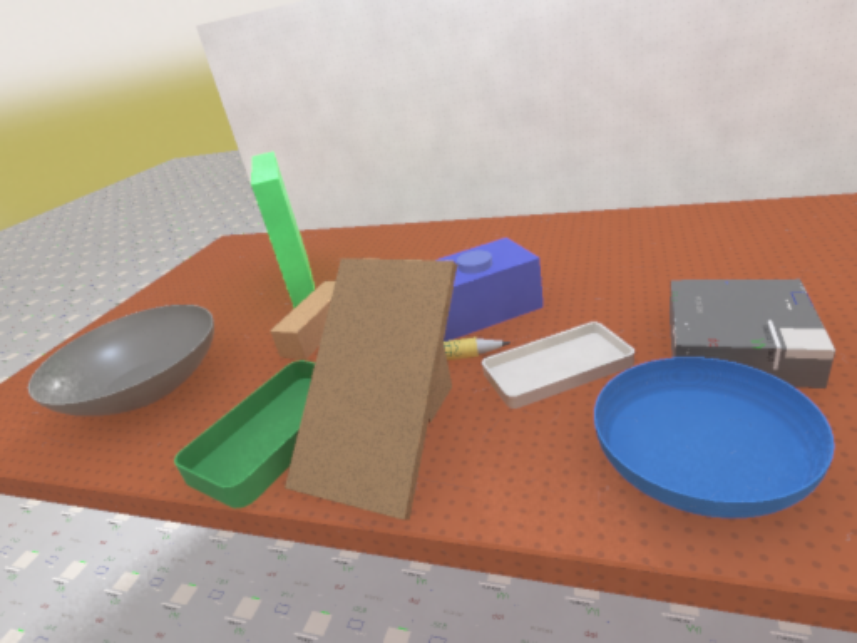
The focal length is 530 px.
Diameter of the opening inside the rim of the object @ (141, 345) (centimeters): 16.8 cm
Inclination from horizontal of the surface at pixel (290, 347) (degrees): 90 degrees
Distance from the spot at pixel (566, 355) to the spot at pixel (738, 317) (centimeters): 13.7 cm
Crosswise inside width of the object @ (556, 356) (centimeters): 5.6 cm
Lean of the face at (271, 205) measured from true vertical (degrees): 0 degrees
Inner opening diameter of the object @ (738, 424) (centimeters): 13.1 cm
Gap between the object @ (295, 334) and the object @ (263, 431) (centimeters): 3.3 cm
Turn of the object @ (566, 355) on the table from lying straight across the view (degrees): 18 degrees
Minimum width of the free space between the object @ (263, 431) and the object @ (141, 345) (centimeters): 7.2 cm
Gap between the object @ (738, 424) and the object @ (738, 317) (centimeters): 1.0 cm
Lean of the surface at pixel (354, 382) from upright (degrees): 49 degrees
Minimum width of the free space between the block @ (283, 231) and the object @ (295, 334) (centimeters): 2.2 cm
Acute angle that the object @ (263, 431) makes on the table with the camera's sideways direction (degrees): 58 degrees
